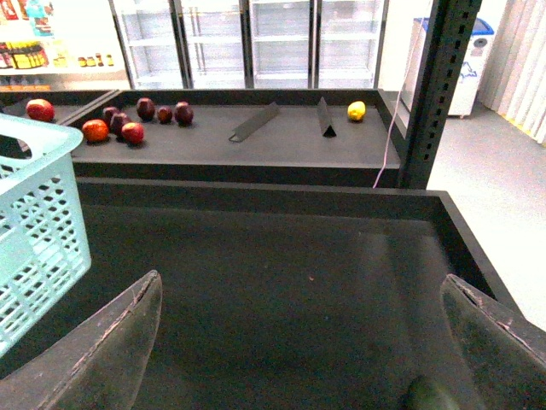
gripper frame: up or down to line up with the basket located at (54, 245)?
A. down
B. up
A
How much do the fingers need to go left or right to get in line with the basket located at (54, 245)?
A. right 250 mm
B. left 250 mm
B
